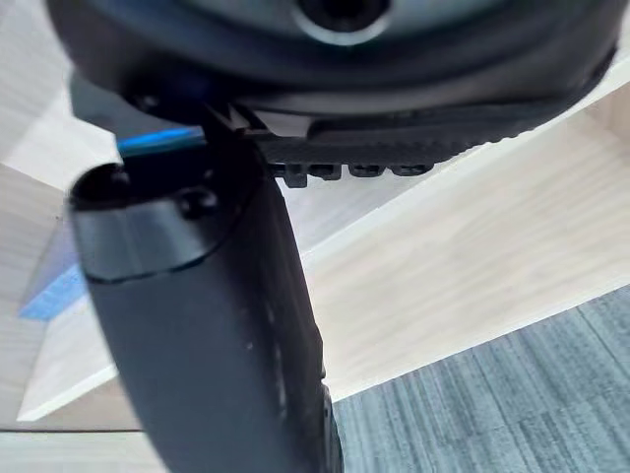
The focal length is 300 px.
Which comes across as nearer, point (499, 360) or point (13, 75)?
point (13, 75)

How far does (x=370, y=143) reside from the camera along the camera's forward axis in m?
0.063

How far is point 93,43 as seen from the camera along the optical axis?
43mm

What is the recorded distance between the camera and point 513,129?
0.060 metres

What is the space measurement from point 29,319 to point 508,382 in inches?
26.14

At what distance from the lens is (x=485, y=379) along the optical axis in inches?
19.54

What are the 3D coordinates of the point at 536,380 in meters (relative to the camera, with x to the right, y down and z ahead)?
(0.335, 0.216, 0.460)

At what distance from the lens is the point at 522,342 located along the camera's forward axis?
1.608ft

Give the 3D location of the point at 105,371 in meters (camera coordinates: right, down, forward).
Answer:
(-0.165, 0.099, 0.226)

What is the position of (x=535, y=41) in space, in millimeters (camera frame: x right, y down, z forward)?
(31, -29, 42)

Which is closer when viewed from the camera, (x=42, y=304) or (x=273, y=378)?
(x=273, y=378)

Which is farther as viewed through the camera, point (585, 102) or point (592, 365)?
point (592, 365)

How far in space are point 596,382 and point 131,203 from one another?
607 mm

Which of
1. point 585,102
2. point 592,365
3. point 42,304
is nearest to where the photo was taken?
point 585,102

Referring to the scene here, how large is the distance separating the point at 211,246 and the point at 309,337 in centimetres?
3.7

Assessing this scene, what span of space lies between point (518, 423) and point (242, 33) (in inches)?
23.61

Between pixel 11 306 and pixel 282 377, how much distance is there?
48.4 centimetres

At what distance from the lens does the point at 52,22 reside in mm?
42

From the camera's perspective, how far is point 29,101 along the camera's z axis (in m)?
0.370

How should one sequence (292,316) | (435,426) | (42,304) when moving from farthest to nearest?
(435,426), (42,304), (292,316)

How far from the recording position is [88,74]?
48 millimetres

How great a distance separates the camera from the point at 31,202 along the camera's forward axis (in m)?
0.475

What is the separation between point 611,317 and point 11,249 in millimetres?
901
